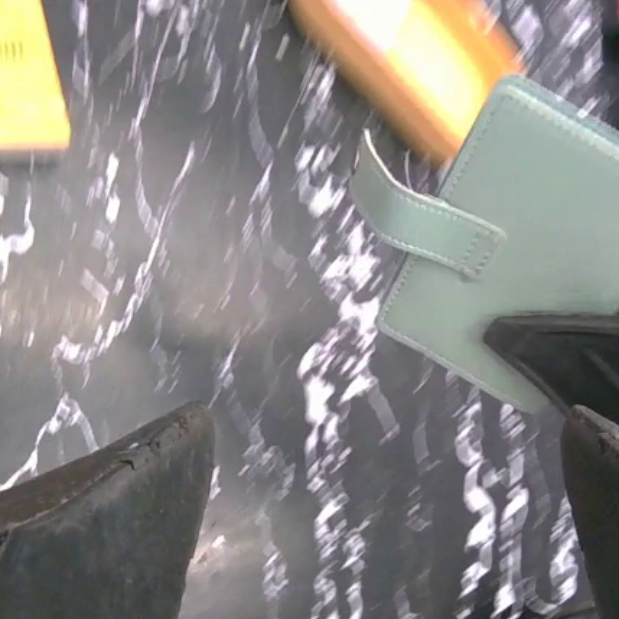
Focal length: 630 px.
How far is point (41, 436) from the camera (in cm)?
30.9
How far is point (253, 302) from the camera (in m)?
0.38
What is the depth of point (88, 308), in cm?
32.6
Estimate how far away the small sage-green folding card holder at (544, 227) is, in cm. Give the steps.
Physical span ≈ 10.3 cm
Opposite edges: (411, 347), (572, 106)
Span in the image = √((572 - 411)² + (347 - 106)²) = 290 px
Depth = focal length × physical span / span in the image = 630 × 10.3 / 290 = 22.4 cm
